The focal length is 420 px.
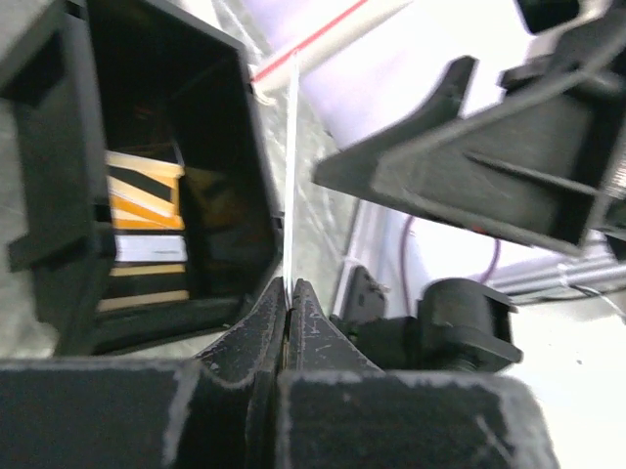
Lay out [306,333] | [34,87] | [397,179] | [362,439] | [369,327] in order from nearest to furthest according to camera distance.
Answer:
[362,439], [306,333], [397,179], [34,87], [369,327]

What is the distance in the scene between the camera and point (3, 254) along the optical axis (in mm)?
198

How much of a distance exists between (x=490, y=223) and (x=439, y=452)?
0.14 meters

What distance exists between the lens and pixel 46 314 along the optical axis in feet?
0.65

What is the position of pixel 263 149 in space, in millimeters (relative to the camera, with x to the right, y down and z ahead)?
(-30, -52, 261)

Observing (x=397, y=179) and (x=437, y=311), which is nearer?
(x=397, y=179)

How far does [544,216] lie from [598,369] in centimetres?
28.0

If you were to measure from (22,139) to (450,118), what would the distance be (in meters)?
0.23

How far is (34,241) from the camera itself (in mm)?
187

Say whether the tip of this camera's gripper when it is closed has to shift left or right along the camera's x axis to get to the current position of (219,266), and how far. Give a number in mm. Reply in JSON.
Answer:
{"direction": "left", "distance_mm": 55}

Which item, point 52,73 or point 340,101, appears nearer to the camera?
point 52,73

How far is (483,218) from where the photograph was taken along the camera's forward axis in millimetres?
153

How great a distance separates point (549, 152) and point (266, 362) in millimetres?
137

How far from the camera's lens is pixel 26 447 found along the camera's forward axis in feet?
0.10

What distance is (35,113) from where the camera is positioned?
19.8cm

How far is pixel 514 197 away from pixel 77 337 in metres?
0.18

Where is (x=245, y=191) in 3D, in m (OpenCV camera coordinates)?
(-0.042, -0.027, 0.264)

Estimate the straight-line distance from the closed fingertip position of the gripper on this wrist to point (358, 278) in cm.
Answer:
32.5

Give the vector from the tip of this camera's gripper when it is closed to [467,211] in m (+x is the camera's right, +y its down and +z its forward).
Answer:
(0.063, -0.027, 0.006)

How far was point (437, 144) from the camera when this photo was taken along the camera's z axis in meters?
0.15

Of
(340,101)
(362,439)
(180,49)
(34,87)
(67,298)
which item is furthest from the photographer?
(340,101)

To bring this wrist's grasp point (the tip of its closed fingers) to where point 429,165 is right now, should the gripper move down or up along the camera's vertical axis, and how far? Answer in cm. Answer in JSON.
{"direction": "up", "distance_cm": 4.3}

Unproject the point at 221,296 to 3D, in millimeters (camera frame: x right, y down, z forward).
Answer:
(-59, 40, 272)

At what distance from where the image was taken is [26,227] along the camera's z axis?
205 mm

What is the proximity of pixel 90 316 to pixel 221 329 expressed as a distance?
0.09 m

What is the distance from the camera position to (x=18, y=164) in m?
0.21

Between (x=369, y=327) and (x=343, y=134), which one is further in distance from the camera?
(x=343, y=134)
